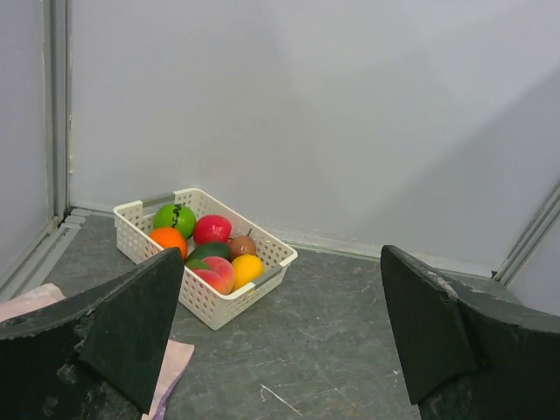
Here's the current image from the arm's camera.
how far the white perforated basket at (272, 249) from the spot at (87, 110) around 459 mm
Can you see whether the spot at (142, 358) or the white perforated basket at (272, 249) is farther from the camera? the white perforated basket at (272, 249)
What's the distance from my viewpoint to the spot at (436, 127)? around 780 mm
Which one is less deep in the scene, the spot at (458, 140) or the spot at (87, 110)? the spot at (87, 110)
Range to the spot at (444, 79)? around 728 mm
Could you tell me how far apart the spot at (458, 140) and the spot at (142, 358) really are? around 860 mm
Need depth of the spot at (269, 191) from the camera. around 808 mm
What's the camera's distance to the spot at (56, 337)? around 66 mm
